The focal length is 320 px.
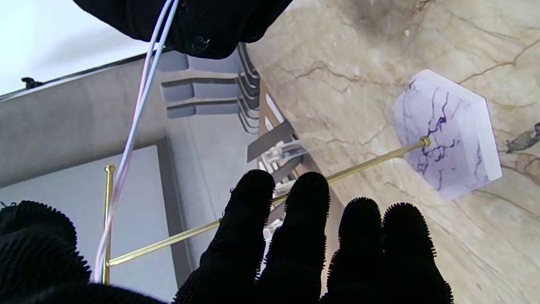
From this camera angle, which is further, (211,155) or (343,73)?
(211,155)

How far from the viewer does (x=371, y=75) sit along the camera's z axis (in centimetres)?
31.1

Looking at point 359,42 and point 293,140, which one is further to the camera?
point 293,140

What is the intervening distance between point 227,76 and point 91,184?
0.458 metres

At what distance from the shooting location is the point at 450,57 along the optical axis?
20.7cm

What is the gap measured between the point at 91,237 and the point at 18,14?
124.7 centimetres

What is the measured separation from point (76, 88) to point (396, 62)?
3.041 ft

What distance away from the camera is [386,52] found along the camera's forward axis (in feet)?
0.901

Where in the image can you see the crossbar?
[108, 211]

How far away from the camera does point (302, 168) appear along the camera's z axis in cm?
67.5

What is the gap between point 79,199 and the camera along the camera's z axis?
0.679 meters

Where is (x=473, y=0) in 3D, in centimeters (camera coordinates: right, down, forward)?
(11.6, -8.7, 17.6)

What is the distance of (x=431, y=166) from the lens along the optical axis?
0.244 m

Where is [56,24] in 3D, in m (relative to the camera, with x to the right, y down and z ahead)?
(-0.935, -0.559, 1.395)

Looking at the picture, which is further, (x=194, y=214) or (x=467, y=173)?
(x=194, y=214)

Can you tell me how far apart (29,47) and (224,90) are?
110.3cm

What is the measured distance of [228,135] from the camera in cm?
77.7

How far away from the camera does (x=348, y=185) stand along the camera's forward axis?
49.2 cm
